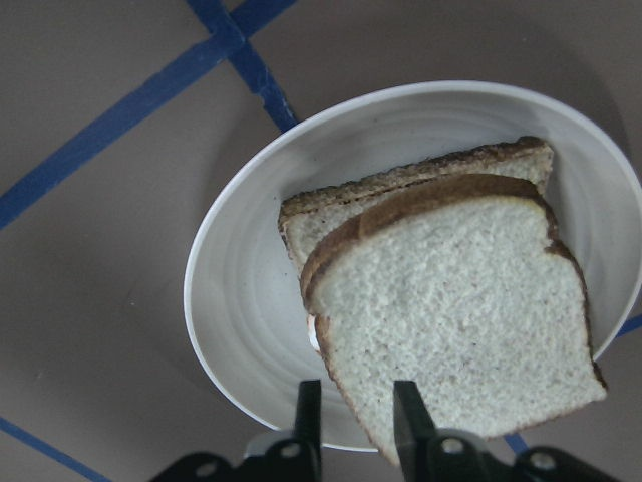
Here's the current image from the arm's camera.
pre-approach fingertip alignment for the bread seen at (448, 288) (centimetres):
right: 3.3 / up: 4.1
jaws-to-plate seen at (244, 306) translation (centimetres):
left: 4.9 / up: 2.2 / forward: 6.1
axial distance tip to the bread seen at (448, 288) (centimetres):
1.1
